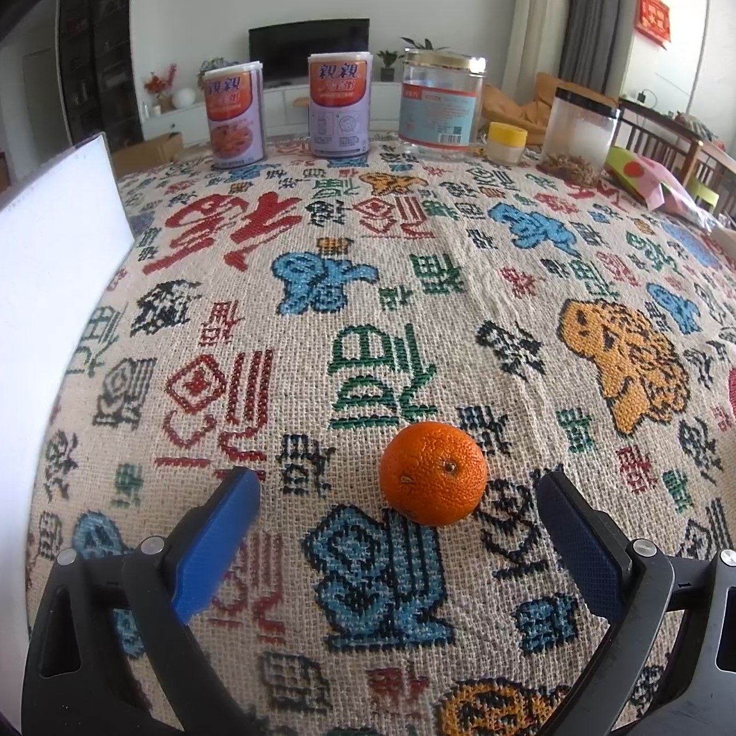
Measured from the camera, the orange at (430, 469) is 9.6 cm away.
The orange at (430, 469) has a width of 3.2 cm.
